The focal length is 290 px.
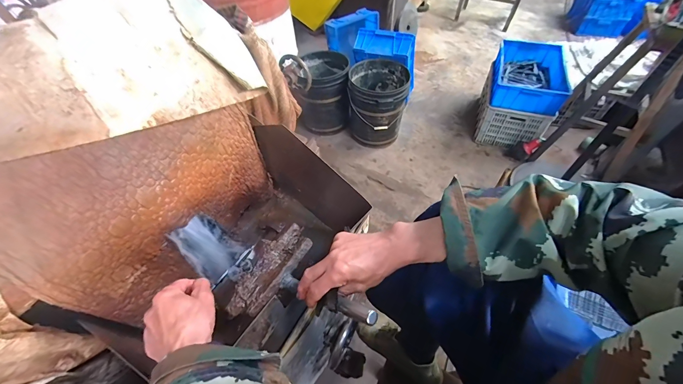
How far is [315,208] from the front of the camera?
2.194 ft

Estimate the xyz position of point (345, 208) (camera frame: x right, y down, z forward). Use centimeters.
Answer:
(0.8, 3.4, 58.0)

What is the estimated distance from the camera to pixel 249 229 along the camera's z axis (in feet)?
2.385

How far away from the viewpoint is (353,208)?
1.845ft

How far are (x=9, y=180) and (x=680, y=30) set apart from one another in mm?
1789

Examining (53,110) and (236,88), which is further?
(236,88)

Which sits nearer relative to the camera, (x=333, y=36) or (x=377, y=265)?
(x=377, y=265)

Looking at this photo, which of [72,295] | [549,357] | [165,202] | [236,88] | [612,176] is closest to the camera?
[549,357]

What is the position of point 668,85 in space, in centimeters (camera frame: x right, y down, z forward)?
(130.6, -42.7, 115.4)

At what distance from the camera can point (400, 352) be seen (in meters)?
0.661

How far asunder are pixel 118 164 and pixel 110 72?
0.131 meters

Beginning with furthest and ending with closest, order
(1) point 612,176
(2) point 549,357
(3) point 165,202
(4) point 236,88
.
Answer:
(1) point 612,176, (4) point 236,88, (3) point 165,202, (2) point 549,357

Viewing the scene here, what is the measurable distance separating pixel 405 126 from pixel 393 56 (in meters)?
0.488

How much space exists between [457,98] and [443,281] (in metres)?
2.307

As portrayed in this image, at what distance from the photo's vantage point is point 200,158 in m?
0.533

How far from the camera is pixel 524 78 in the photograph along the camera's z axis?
6.084 ft

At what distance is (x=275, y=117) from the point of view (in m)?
0.739

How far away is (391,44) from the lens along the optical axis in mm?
1787

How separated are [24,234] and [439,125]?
7.070 ft

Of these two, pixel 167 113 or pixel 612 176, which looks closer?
pixel 167 113

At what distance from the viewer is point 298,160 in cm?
59.8

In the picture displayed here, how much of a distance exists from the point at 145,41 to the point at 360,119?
150.0 cm

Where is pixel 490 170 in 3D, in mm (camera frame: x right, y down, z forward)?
(951, -140, 1847)
